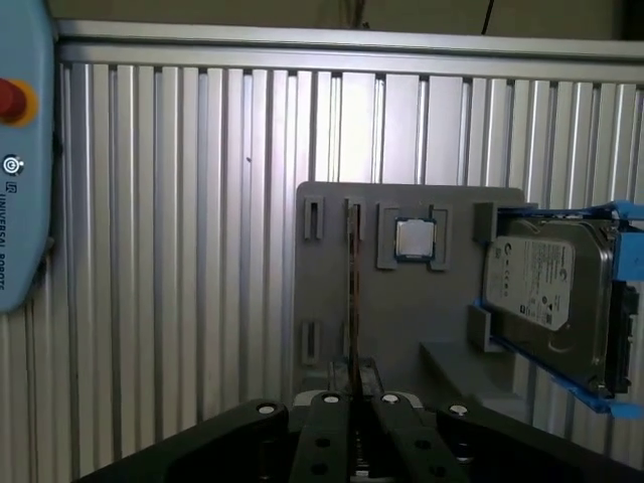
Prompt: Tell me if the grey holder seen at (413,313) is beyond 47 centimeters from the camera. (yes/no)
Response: no

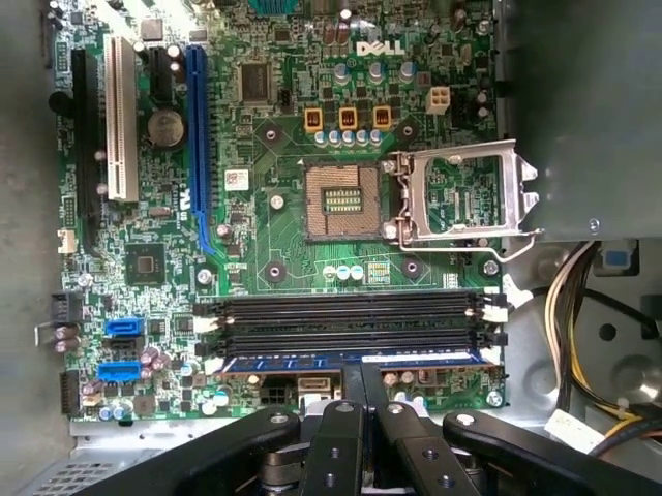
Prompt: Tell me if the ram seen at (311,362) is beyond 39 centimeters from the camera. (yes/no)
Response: no

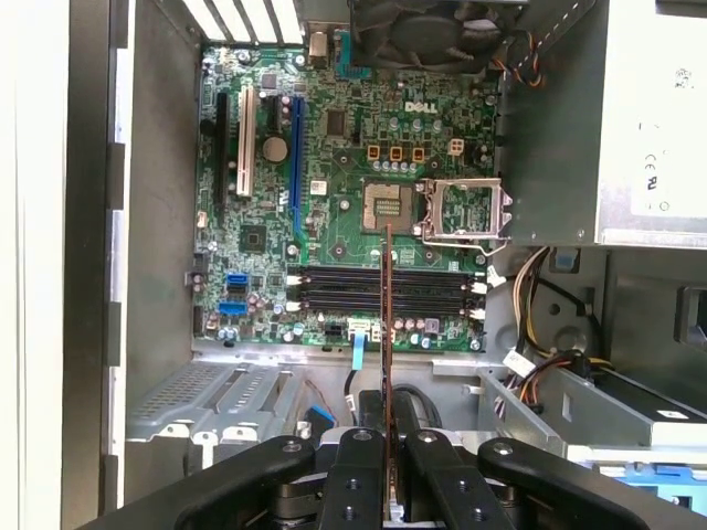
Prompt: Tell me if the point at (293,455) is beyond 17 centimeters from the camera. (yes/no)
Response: no

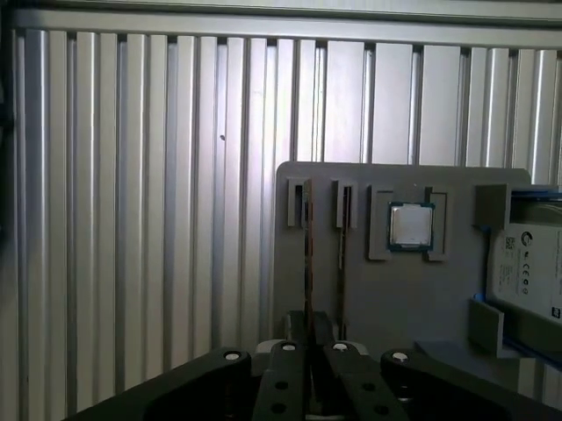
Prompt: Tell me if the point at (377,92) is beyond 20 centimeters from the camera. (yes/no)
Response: yes

